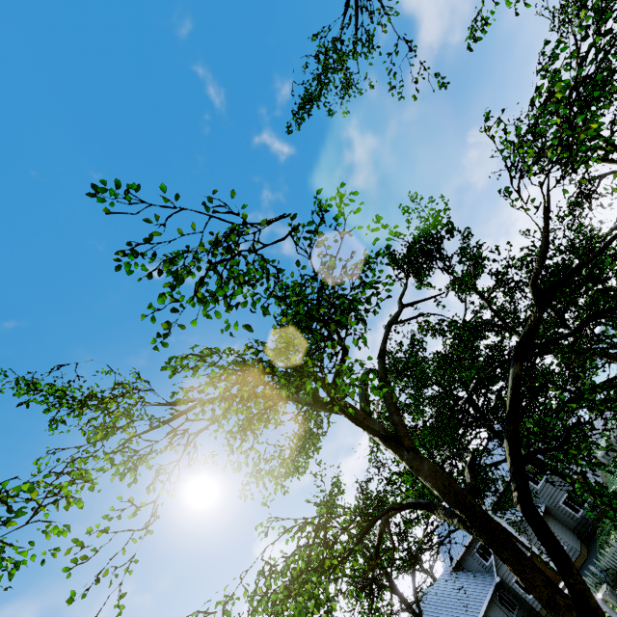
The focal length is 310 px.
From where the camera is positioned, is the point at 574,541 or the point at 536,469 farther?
the point at 536,469

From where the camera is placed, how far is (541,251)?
15.7ft

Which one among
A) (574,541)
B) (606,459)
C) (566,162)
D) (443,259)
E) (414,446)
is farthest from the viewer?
(606,459)

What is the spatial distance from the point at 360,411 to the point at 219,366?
410 centimetres

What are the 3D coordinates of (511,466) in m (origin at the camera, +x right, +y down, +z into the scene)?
(3.09, 2.40, 4.70)

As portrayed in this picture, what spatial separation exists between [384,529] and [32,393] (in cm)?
923

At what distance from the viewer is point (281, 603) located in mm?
4691

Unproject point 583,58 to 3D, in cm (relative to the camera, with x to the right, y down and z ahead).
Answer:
(361, -328, 405)

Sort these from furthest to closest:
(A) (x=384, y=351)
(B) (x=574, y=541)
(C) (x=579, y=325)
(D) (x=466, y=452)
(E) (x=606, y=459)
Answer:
(E) (x=606, y=459) > (B) (x=574, y=541) > (A) (x=384, y=351) > (D) (x=466, y=452) > (C) (x=579, y=325)

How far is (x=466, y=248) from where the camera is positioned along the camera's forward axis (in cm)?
982

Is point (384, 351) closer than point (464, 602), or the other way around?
point (384, 351)

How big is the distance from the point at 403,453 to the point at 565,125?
576 cm

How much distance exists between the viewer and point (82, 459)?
9.45 meters

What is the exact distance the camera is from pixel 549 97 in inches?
172

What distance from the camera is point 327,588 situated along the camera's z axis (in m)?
4.96

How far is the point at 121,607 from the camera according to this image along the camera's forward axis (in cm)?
499

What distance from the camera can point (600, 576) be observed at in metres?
17.8

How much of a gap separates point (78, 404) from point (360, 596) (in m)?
8.30

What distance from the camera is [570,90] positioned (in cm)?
429

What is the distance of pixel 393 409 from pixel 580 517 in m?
32.2

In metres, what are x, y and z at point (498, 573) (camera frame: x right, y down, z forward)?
(16.15, 22.45, 26.17)

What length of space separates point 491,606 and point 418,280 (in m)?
31.1

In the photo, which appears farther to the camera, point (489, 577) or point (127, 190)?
point (489, 577)
